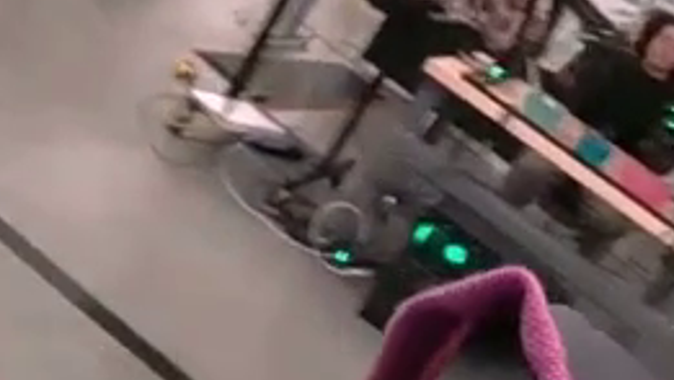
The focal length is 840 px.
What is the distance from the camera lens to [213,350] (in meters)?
2.463

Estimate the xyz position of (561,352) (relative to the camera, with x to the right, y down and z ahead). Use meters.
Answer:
(0.023, 0.017, 0.084)

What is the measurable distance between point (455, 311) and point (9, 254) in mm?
2525

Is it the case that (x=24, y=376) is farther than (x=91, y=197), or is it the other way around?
(x=91, y=197)

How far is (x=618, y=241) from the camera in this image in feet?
9.363

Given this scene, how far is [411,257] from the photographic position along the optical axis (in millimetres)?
2897

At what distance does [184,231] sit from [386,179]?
0.867m

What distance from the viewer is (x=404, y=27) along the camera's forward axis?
339.1cm

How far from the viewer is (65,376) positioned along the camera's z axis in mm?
2149

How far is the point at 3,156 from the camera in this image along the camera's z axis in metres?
2.835

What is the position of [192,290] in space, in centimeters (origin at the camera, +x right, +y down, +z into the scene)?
(-44.3, 31.7, 267.3)

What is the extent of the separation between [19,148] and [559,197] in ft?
6.064

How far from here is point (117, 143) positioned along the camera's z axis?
3.249 meters

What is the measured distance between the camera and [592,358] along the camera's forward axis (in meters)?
0.083

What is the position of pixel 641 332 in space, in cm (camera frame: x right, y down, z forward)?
(102.3, 47.7, 267.9)

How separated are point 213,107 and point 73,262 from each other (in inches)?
47.78

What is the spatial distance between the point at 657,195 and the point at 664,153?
0.384 m

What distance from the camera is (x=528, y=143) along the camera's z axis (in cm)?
267.1

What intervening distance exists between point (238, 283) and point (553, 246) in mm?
1067
